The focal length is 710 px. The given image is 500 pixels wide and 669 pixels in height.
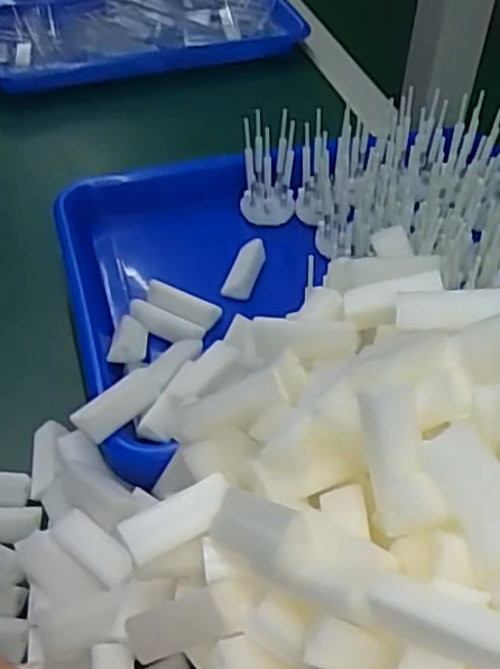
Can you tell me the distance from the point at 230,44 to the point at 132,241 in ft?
1.129

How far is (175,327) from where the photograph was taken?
1.403ft

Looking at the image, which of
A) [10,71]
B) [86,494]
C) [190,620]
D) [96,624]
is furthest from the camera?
[10,71]

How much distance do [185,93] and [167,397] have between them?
461 mm

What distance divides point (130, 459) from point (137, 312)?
112 millimetres

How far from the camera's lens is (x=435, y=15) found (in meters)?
0.710

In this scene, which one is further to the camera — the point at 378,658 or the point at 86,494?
the point at 86,494

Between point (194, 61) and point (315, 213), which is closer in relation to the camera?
point (315, 213)

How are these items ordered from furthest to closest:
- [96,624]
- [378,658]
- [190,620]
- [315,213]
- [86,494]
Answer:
[315,213]
[86,494]
[96,624]
[190,620]
[378,658]

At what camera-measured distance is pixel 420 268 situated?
335 mm

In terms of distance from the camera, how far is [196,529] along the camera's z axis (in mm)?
262

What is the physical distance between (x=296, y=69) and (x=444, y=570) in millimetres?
633

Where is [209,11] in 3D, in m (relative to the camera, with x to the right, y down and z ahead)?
(-0.044, -0.347, 0.790)

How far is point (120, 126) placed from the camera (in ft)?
2.377

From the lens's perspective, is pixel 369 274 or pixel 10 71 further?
pixel 10 71

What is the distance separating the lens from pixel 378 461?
0.238 meters

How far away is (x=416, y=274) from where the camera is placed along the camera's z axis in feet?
1.082

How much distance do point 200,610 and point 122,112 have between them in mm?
594

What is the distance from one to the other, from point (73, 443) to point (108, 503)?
5.5 centimetres

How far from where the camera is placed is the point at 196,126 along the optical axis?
0.717m

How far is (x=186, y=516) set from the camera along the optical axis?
264 mm

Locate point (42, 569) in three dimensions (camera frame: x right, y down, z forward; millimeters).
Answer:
(-96, 108, 321)

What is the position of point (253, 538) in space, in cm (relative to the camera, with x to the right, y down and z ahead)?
(0.1, 6.9, 23.7)
